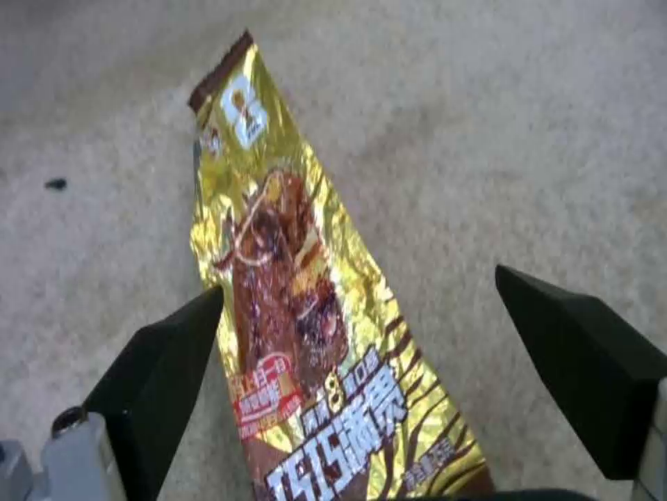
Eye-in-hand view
straight-line distance the point at 284,146 to the wrapper at 285,264 - 53 mm.
the wrapper at 285,264 camera depth - 154 mm.
closer to camera (the point at 374,61 vs the point at 71,285) - The point at 71,285.
Distance (the point at 319,151, the point at 159,207) - 92 mm.
